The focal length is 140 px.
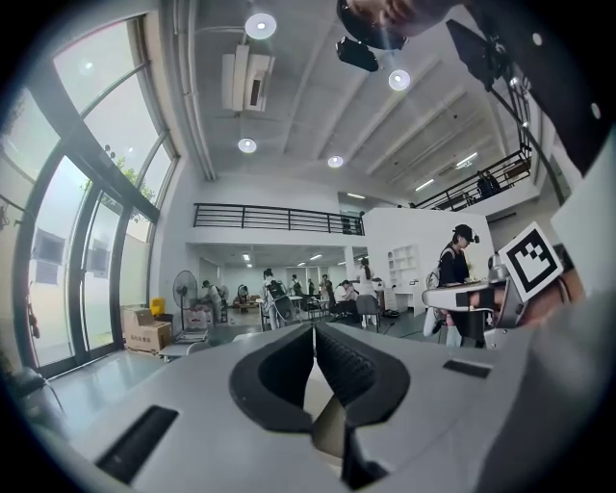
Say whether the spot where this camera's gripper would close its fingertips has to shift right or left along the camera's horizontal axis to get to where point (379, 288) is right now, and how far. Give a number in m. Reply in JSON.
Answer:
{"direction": "right", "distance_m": 2.283}

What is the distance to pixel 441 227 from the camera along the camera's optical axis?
2.795m

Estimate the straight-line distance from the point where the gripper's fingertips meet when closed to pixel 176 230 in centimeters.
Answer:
445.6

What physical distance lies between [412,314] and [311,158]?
6.633 metres

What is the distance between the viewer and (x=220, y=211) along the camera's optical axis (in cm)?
420.3

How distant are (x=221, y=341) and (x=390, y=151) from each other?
8616 mm

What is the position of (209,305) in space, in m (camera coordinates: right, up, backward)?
(-3.390, -1.953, -4.132)

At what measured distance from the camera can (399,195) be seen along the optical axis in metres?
7.084

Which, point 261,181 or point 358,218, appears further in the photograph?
point 358,218

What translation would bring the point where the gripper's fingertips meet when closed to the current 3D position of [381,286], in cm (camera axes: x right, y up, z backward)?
(237.0, -118.0, -418.0)

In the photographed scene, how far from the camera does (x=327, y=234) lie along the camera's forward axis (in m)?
5.107

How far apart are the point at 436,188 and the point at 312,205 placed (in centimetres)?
700.3

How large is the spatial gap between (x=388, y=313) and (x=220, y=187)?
6.583 m

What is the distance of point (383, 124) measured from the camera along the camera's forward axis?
390.0cm

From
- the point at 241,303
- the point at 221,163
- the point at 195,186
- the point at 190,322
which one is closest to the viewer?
the point at 190,322

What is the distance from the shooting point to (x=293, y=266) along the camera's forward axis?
7.761m

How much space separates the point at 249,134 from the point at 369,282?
585.2cm

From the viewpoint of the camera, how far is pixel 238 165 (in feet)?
15.232

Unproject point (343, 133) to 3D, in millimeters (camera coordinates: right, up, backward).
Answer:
(1284, 4300, -4402)

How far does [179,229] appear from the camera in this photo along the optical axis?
3.074 meters

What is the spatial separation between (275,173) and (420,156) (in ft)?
21.086

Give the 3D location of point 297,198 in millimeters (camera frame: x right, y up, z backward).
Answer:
(-403, 1879, -5201)

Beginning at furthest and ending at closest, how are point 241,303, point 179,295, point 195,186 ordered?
point 241,303, point 195,186, point 179,295

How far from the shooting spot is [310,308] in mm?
3790

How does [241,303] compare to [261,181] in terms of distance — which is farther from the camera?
[241,303]

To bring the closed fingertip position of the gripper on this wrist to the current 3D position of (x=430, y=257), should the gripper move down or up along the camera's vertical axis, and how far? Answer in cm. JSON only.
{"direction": "down", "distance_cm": 17.6}

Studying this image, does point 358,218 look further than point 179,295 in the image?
Yes
